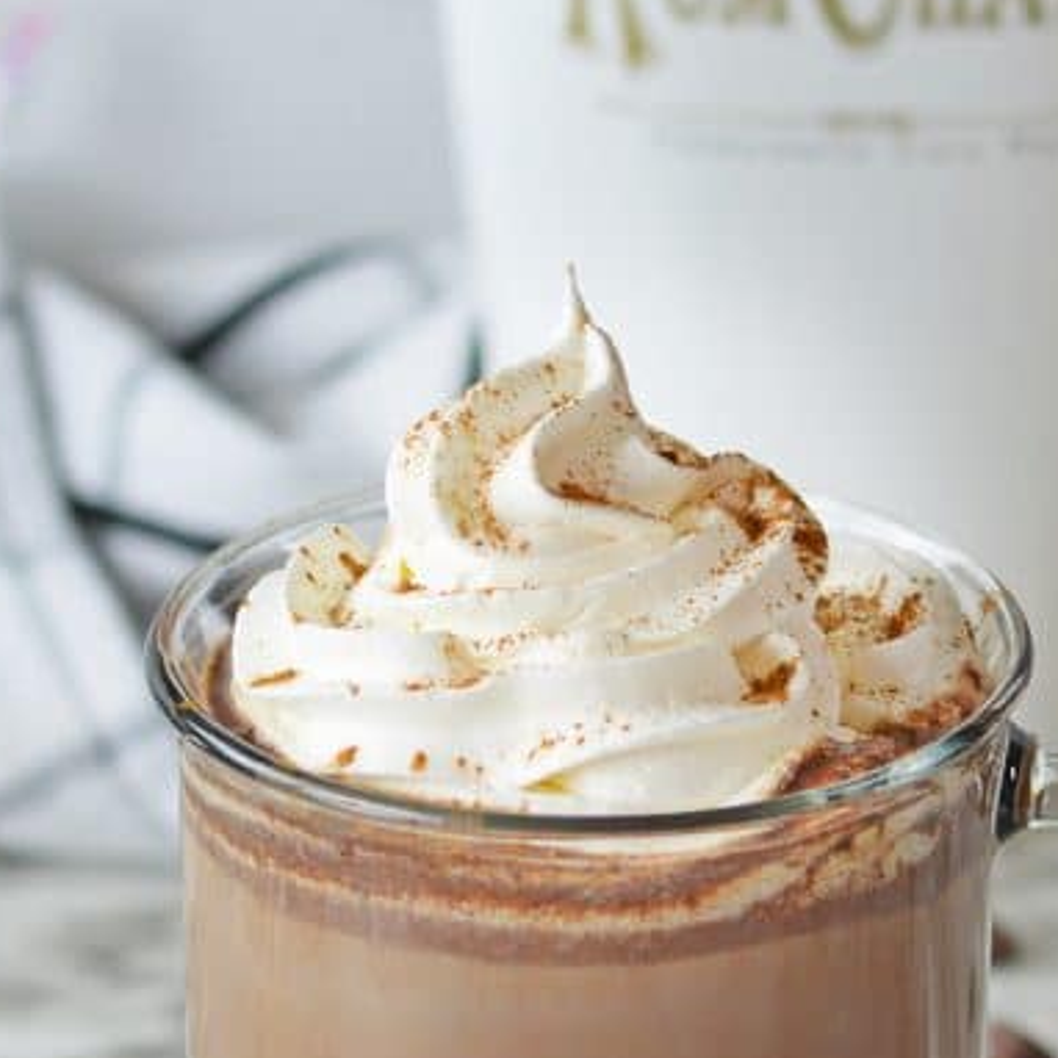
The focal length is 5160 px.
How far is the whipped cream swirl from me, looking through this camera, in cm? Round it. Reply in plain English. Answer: The whipped cream swirl sits 53 cm from the camera.
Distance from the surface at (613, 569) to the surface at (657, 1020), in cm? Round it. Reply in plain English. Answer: The surface at (613, 569) lies at a distance from the surface at (657, 1020) of about 5 cm.
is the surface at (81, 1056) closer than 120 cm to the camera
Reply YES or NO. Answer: YES
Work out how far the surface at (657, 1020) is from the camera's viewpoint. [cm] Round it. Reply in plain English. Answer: The distance from the camera to the surface at (657, 1020) comes out to 51 cm.
